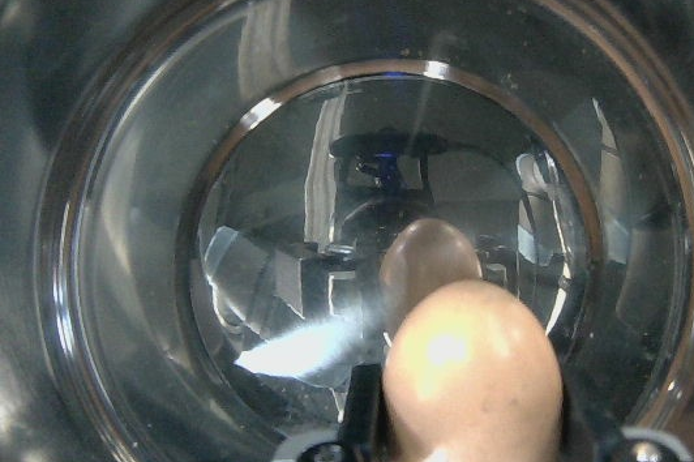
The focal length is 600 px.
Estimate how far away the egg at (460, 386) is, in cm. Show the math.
Actual size ≈ 4.1 cm
Edges: (384, 386), (561, 386)
Size in the image = 561 - 384 = 177 px
Distance = focal length * actual size / size in the image = 600 * 4.1 / 177 = 13.9 cm
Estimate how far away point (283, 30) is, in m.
0.18
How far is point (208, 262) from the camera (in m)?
0.20
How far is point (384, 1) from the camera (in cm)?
18.0
